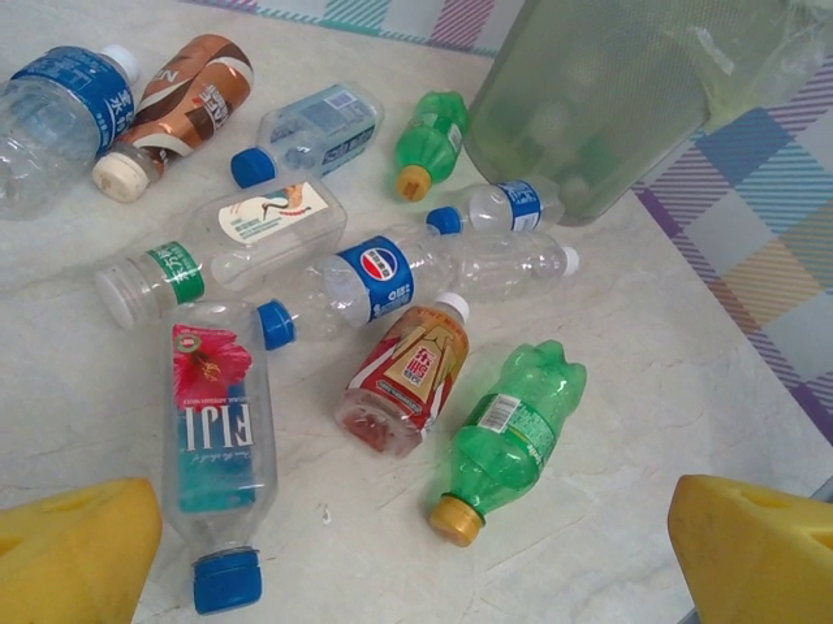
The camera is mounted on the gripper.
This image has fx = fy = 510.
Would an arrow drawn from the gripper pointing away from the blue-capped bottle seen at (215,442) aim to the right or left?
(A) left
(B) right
B
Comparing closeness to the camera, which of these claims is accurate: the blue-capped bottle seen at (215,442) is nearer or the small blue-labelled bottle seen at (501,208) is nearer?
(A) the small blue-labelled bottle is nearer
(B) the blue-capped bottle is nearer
B
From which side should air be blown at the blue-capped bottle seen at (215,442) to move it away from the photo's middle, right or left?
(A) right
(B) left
A
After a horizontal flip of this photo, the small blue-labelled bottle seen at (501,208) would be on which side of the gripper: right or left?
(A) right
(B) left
B
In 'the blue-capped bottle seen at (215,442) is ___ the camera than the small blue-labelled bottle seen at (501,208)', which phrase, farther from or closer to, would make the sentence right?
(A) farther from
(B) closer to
B
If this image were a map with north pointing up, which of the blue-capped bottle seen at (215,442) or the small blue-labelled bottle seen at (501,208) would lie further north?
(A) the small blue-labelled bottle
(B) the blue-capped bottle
A
